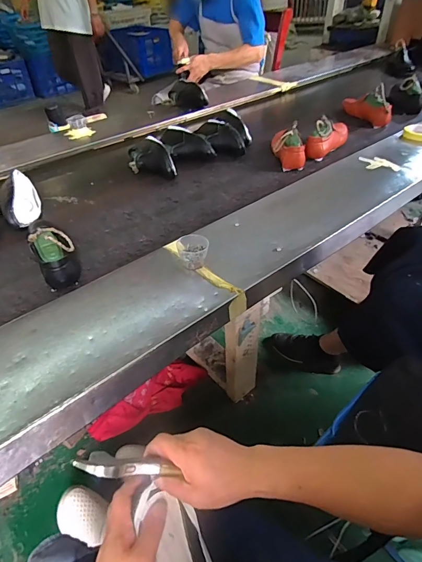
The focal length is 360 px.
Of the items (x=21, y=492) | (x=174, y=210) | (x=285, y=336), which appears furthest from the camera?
(x=285, y=336)

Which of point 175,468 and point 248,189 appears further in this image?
point 248,189

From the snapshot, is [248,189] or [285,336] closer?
[248,189]

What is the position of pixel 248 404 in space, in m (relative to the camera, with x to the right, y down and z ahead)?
(0.131, 0.436, 1.271)

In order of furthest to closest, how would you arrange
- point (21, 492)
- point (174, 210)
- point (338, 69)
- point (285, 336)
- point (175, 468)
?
point (338, 69), point (285, 336), point (21, 492), point (174, 210), point (175, 468)

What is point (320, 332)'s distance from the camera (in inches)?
58.86

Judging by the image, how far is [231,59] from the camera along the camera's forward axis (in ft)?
5.839

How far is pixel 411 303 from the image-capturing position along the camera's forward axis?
37.49 inches

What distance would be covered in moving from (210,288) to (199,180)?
0.525 m

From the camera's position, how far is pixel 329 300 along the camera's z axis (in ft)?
4.970

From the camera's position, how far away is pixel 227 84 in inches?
74.13

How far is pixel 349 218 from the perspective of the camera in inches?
35.01

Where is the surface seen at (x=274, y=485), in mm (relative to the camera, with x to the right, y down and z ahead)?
(69, 222, 393)

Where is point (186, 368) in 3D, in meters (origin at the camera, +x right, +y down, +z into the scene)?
(-0.090, 0.316, 1.306)

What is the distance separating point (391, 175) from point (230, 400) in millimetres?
871

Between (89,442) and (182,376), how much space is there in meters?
0.368

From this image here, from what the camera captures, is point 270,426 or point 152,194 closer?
point 152,194

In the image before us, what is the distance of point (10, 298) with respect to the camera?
0.753m

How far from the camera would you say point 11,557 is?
973 mm

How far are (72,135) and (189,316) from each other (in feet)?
3.504

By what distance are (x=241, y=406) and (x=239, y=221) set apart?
71.5 cm

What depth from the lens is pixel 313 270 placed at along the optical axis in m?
1.629

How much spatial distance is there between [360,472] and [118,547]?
267mm
